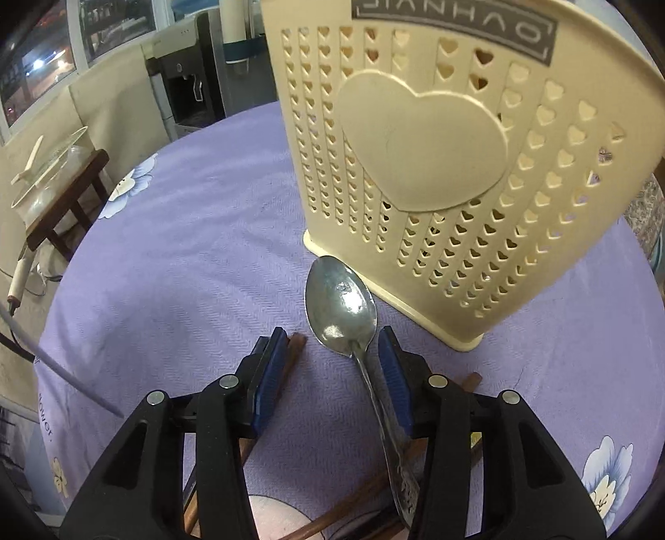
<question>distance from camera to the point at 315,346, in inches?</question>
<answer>The point at 315,346 sits about 5.3 in away.</answer>
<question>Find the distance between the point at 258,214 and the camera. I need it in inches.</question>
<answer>The point at 258,214 sits about 7.5 in away.</answer>
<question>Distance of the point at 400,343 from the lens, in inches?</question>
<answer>I'd say 5.3 in.</answer>
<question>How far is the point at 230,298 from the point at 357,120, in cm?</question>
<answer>Best guess: 12.7 cm.</answer>
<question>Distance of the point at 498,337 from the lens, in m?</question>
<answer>Depth: 0.130 m.</answer>
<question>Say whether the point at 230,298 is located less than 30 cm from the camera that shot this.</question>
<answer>Yep</answer>
